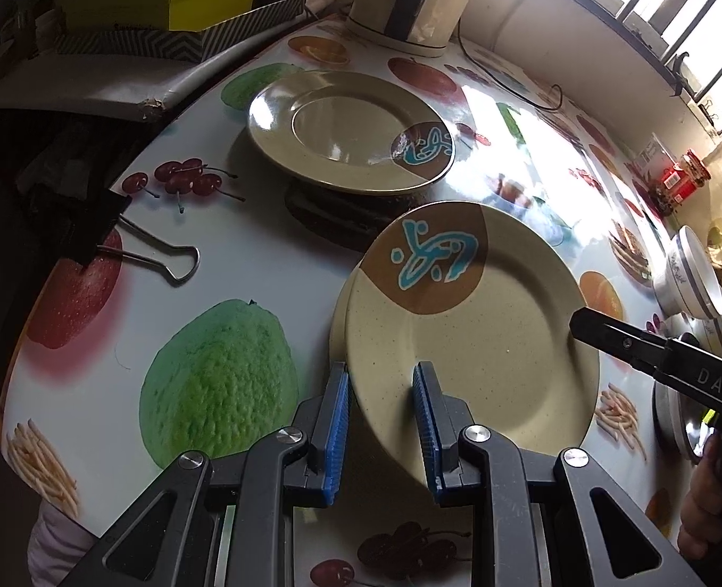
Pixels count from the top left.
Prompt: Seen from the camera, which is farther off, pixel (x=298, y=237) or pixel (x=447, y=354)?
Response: Pixel (x=298, y=237).

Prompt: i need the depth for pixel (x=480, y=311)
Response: Approx. 15.4 centimetres.

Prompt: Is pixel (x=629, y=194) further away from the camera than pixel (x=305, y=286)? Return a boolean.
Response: True

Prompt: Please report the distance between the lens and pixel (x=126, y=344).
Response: Approx. 12.7 centimetres.

